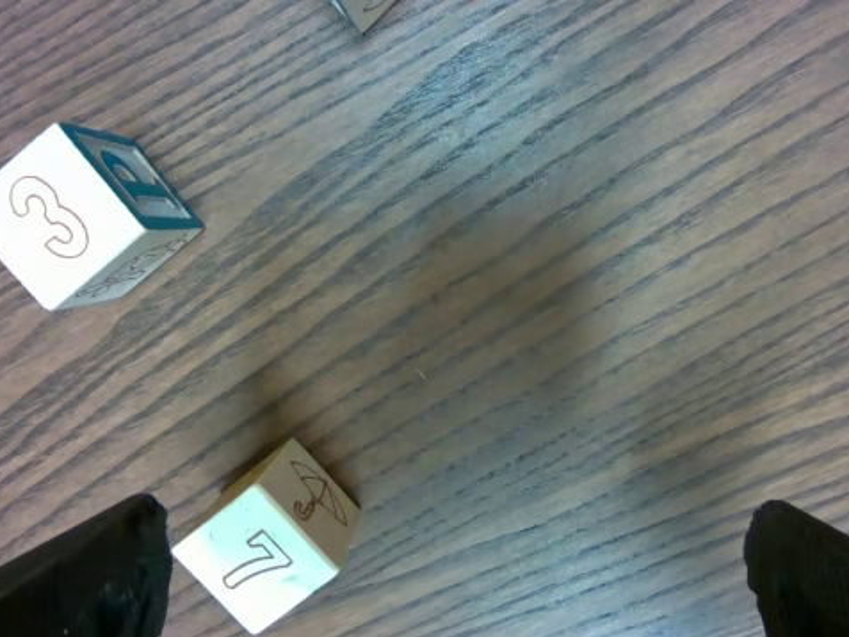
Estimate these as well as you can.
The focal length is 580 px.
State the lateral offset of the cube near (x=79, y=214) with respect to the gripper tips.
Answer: left: 8.4 cm
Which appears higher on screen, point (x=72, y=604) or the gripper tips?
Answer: the gripper tips
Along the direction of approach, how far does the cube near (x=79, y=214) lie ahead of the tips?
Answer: ~4.9 cm
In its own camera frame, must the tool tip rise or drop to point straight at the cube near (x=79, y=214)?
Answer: up
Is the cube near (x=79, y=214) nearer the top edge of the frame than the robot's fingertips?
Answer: yes
